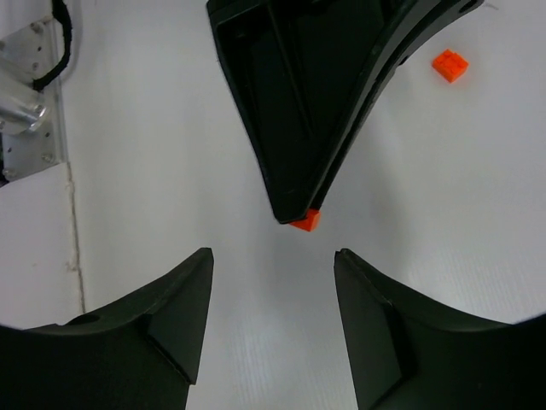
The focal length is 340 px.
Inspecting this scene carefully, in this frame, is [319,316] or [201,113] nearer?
[319,316]

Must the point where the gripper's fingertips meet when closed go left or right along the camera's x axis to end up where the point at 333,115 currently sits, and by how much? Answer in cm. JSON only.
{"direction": "right", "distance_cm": 2.3}

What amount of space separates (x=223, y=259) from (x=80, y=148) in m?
0.225

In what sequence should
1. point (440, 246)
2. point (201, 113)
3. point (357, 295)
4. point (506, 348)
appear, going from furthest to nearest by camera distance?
point (201, 113) > point (440, 246) > point (357, 295) > point (506, 348)

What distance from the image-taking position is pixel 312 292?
296 millimetres

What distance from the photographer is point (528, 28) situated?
0.279 meters

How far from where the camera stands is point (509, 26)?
11.15 inches

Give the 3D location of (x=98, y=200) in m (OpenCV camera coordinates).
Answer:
(-0.201, -0.010, 0.371)

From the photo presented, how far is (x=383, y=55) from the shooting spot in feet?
0.367

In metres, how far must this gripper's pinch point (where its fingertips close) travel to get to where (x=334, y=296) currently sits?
0.160

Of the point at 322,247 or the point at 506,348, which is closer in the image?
the point at 506,348

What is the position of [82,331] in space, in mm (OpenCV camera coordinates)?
(-38, 23, 64)

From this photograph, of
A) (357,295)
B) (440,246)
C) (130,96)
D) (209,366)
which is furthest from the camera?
(130,96)

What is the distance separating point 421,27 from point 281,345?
0.851 feet

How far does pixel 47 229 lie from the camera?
377mm

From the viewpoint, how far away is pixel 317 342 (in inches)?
11.36

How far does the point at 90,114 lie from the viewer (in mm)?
393

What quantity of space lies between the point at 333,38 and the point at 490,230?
223mm

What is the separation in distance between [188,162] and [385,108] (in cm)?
20.0

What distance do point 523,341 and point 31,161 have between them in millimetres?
482

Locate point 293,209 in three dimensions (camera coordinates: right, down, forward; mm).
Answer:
(6, 0, 136)

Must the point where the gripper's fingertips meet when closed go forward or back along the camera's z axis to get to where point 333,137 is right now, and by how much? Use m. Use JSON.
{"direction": "back", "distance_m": 0.024}

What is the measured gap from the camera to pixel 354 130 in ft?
0.447

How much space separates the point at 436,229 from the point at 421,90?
0.123m

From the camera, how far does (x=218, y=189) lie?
334 millimetres

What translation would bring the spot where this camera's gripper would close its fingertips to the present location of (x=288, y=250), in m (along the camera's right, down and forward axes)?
(0.011, 0.016, 0.158)

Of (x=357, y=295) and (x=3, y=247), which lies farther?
(x=3, y=247)
